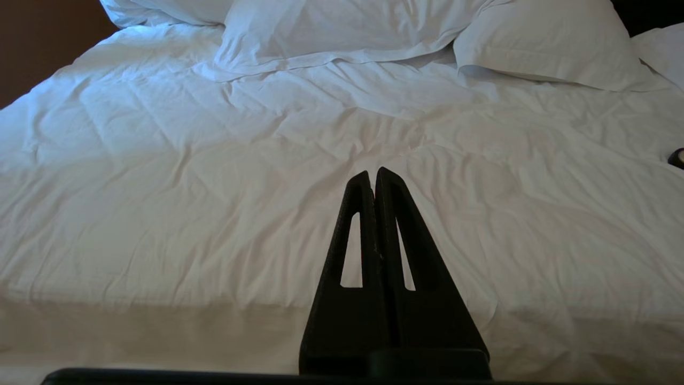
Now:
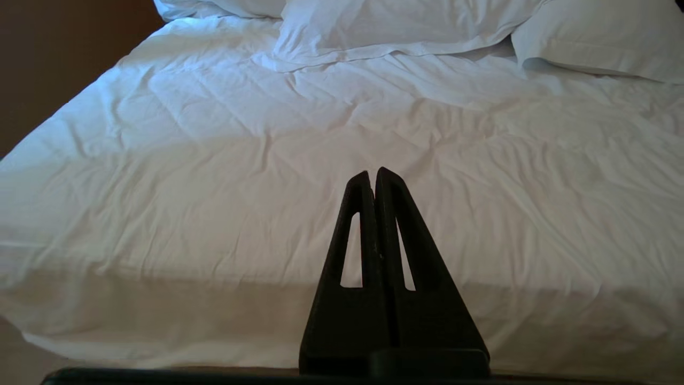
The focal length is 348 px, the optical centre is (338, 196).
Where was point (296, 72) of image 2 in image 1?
[233, 82]
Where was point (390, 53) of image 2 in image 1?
[332, 61]
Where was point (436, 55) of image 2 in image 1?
[378, 63]
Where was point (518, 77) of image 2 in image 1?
[458, 84]
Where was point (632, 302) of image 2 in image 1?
[529, 323]
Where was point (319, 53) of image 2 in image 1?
[259, 62]
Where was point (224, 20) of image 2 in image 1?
[174, 28]
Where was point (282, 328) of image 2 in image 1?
[187, 348]
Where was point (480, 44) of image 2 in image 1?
[423, 50]
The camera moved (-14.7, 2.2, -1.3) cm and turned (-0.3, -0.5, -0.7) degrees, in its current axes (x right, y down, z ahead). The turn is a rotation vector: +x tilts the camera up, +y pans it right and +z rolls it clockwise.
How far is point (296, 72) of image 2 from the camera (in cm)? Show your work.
Same point in image 1: (233, 82)
Lens distortion: small
Corrected for the turn = (233, 82) rotated by (0.3, 0.5, 0.7) degrees = (238, 79)
Shift in x = 238 - 296 = -58 px
Pixels from centre = 238 - 338 = -100 px
Depth = (focal length * move right - pixels from centre * move ahead) / shift = (348 * (-14.7) - (-100) * (-1.3)) / (-58) = (-5115.6 - 130) / (-58) = -5245.6 / (-58) = 90.4 cm
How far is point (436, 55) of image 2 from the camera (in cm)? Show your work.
Same point in image 1: (378, 63)
Lens distortion: small
Corrected for the turn = (378, 63) rotated by (0.3, 0.5, 0.7) degrees = (383, 61)
Shift in x = 383 - 436 = -53 px
Pixels from centre = 383 - 338 = 45 px
Depth = (focal length * move right - pixels from centre * move ahead) / shift = (348 * (-14.7) - 45 * (-1.3)) / (-53) = (-5115.6 - (-58.5)) / (-53) = -5057.1 / (-53) = 95.4 cm
